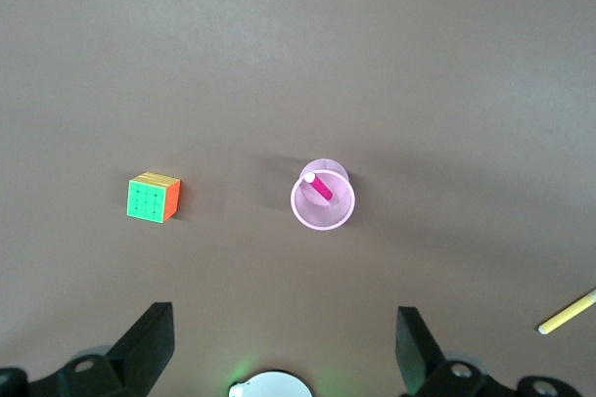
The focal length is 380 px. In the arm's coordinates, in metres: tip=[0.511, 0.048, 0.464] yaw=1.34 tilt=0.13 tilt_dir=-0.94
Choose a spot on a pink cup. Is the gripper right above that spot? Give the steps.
Pink cup: pixel (342, 213)
Spot straight below the gripper: (326, 172)
Gap right in the image: about 0.024 m
Gap up in the image: about -0.051 m
Image right, in the arm's axes = (cos(yaw), sin(yaw)) = (cos(1.34), sin(1.34)) = (0.229, 0.973)
Image up, in the arm's axes = (-sin(yaw), cos(yaw)) = (-0.973, 0.229)
Move = gap right * image right + gap up * image up = 0.024 * (0.229, 0.973) + (-0.051) * (-0.973, 0.229) = (0.055, 0.012) m
Goal = tip + move = (0.511, 0.048) + (0.055, 0.012) = (0.566, 0.060) m
Length of the move = sqrt(0.055^2 + 0.012^2) = 0.056 m
Lined up (within 0.02 m)? 0.056 >= 0.02, so no
